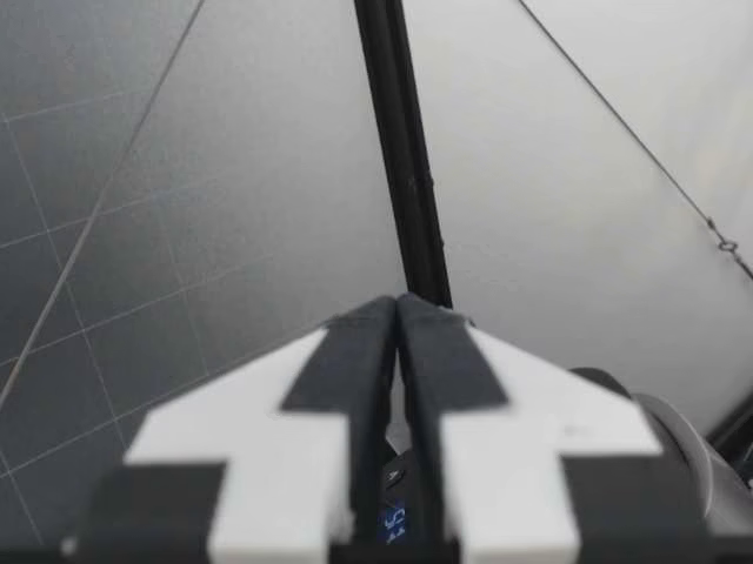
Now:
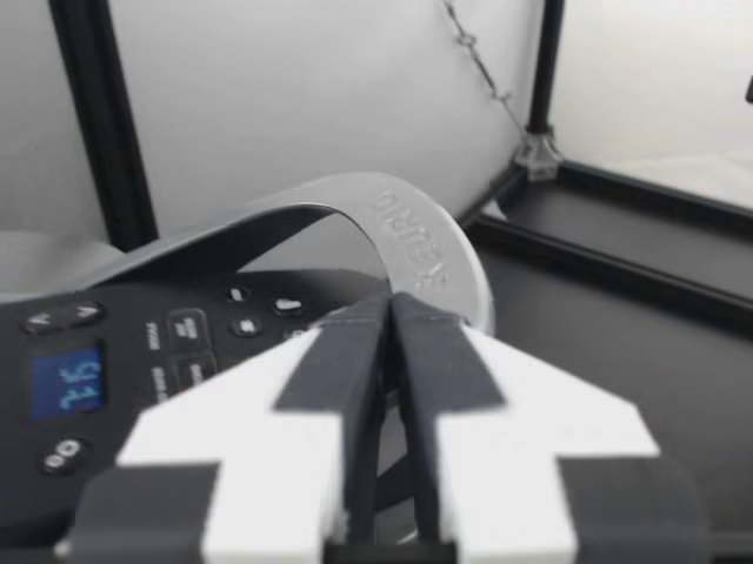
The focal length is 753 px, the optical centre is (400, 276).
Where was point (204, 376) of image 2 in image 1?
hidden
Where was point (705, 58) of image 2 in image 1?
out of view
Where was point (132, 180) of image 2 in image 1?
hidden
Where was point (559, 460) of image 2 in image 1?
on the gripper
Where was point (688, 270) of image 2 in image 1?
out of view
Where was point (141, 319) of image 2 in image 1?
hidden
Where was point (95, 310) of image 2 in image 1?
hidden
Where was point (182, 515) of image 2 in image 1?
on the gripper
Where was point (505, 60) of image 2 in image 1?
out of view
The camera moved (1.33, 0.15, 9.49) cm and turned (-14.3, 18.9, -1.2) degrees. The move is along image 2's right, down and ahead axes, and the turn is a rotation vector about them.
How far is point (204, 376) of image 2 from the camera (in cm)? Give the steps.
Same point in image 1: hidden, so can't triangulate
Depth ≈ 18.6 cm
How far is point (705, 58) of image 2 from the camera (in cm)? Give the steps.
Same point in image 1: out of view, so can't triangulate
Depth ≈ 67.6 cm
